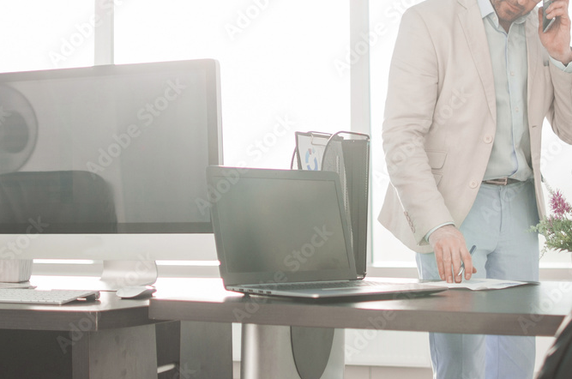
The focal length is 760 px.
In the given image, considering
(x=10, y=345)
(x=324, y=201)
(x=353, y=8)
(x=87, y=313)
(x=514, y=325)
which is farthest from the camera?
(x=353, y=8)

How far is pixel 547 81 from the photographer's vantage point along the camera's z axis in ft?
6.64

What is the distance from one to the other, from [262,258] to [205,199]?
0.34 m

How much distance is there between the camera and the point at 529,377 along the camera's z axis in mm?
1906

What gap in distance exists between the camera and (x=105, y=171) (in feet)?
6.21

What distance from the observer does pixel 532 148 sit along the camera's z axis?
1.95m

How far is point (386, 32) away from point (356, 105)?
1.42 feet

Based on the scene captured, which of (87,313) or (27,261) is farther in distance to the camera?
(27,261)

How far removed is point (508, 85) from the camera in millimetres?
1973

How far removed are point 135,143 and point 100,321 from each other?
0.61 m

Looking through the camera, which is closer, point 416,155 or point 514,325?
point 514,325

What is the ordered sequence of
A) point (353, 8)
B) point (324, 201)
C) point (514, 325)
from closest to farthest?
point (514, 325) < point (324, 201) < point (353, 8)

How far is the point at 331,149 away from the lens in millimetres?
1850

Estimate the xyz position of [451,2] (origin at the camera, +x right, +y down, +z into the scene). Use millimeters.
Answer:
(451, -511, 2026)

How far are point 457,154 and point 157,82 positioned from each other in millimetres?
781

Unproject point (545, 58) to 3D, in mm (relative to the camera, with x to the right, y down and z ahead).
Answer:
(699, -352, 1992)

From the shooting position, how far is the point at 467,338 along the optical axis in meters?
1.76

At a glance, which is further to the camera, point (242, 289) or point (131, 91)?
point (131, 91)

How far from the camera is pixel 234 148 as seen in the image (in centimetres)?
425

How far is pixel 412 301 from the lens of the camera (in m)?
1.35

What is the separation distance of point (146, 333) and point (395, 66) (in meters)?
0.96

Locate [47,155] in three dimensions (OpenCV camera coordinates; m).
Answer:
(-0.61, -0.09, 1.96)

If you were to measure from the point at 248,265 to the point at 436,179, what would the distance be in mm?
683
